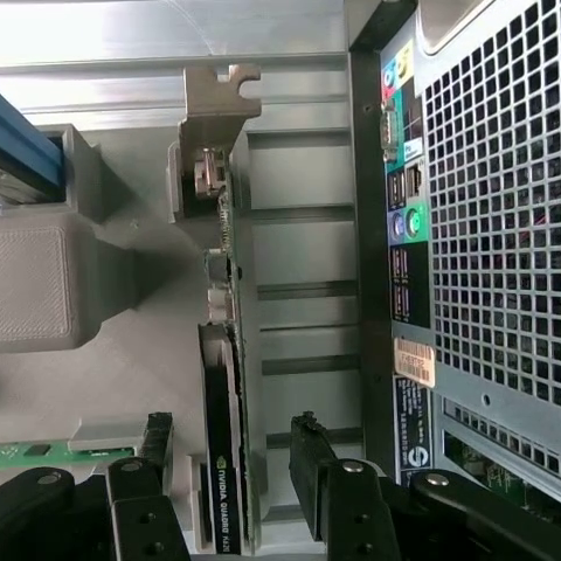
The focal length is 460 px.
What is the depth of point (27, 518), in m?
0.083
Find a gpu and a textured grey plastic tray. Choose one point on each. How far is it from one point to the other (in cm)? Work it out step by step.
Gpu: pixel (222, 362), depth ≈ 16.1 cm
Textured grey plastic tray: pixel (15, 281), depth ≈ 9.4 cm
Offset across the image ≈ 5.2 cm
Depth offset = 16.1 - 9.4 = 6.7 cm
Straight-line distance = sqrt(offset across the image^2 + depth offset^2) = sqrt(5.2^2 + 6.7^2) = 8.5 cm
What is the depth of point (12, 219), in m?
0.095
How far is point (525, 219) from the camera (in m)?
0.135
